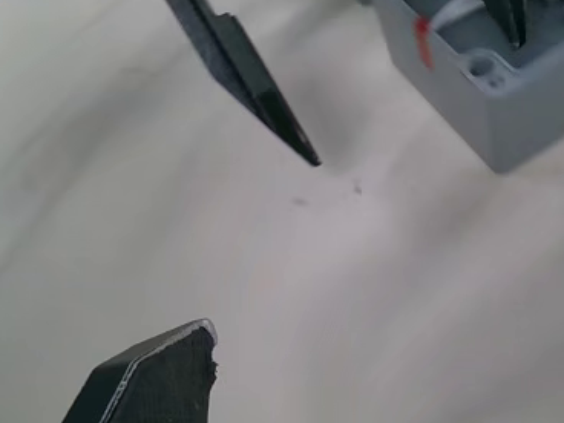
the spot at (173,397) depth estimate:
0.088 m
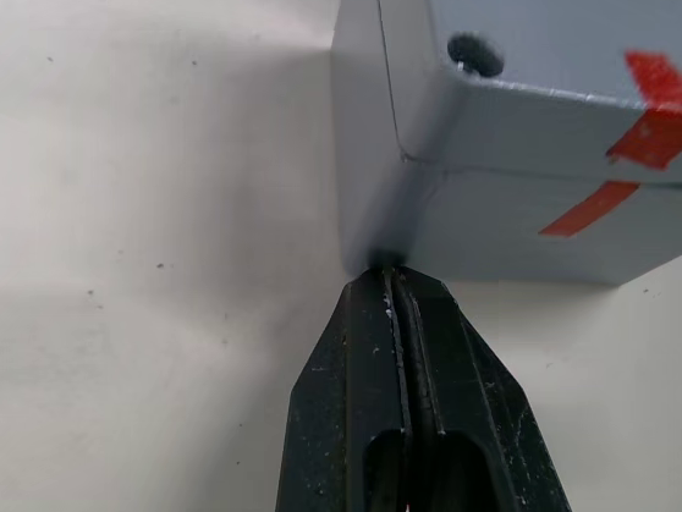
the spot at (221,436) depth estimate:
0.083 m
